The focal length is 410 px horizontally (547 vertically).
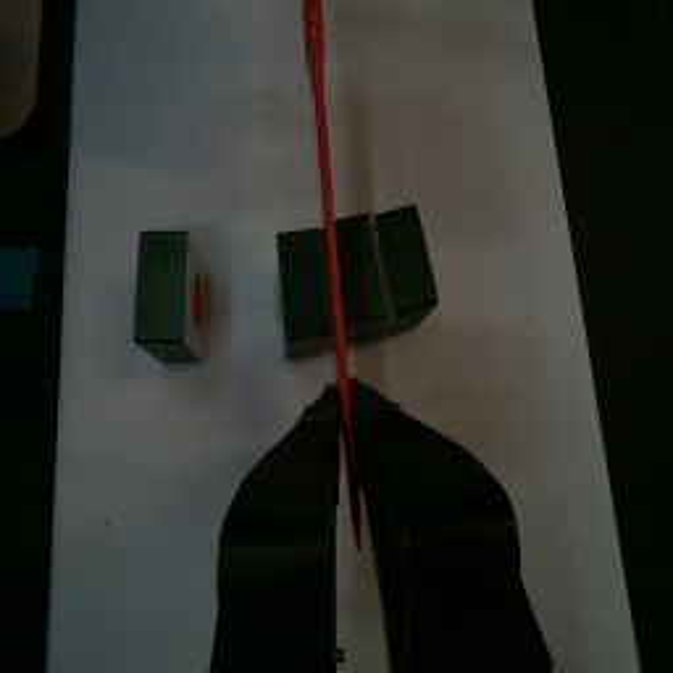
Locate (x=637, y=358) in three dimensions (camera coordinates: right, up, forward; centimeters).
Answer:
(14.2, -0.7, 19.0)

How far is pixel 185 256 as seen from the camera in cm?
15.0

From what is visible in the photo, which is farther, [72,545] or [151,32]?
[151,32]

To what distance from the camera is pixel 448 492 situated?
0.08 meters

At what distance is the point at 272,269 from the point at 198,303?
0.04 meters

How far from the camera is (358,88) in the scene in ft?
0.69

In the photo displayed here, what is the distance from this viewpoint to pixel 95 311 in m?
0.18

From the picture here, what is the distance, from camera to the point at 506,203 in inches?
7.95

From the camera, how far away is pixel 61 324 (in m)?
0.18

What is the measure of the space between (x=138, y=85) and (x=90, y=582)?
0.565 ft

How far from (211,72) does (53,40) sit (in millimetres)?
79

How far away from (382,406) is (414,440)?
0.070 feet

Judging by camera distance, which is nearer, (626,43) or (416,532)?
(416,532)

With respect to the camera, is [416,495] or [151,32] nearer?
[416,495]

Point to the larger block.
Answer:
(356, 277)

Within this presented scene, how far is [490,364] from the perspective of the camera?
0.18 m

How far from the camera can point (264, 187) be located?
194 millimetres

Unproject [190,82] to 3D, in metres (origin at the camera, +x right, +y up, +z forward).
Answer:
(-0.074, 0.096, 0.203)
